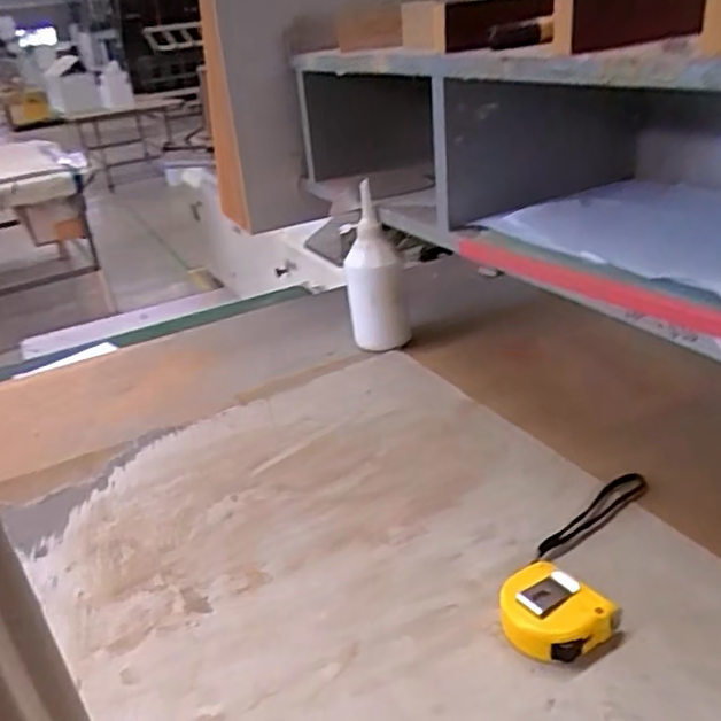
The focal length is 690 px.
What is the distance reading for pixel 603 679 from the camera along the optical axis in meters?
0.410

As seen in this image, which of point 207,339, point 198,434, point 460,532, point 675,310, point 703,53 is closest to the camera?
point 703,53

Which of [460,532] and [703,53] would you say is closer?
[703,53]

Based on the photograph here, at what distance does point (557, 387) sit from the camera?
2.404 ft

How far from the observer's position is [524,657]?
42.4 cm

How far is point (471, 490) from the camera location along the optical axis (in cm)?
58.4

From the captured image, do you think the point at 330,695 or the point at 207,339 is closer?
the point at 330,695

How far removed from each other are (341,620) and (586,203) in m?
0.473

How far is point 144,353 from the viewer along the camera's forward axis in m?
0.959

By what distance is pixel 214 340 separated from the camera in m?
0.978

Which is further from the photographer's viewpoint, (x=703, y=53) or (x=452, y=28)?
(x=452, y=28)

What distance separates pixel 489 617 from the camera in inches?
17.96

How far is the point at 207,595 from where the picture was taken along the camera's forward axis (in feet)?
1.645

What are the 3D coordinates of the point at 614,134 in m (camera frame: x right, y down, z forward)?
(0.274, -0.243, 0.742)

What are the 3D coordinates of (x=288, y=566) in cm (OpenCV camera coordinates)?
(-5.4, 15.6, 52.2)

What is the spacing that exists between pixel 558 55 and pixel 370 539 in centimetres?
38.3

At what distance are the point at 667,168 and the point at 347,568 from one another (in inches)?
21.13

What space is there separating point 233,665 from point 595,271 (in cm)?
37.8

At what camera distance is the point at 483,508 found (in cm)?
55.9

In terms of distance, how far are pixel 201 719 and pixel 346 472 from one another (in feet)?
0.842

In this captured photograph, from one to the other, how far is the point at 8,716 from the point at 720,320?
0.418m

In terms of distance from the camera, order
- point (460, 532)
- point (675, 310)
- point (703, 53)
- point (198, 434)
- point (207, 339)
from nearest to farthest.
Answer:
1. point (703, 53)
2. point (675, 310)
3. point (460, 532)
4. point (198, 434)
5. point (207, 339)

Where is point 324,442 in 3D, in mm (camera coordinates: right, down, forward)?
(-36, 81, 681)
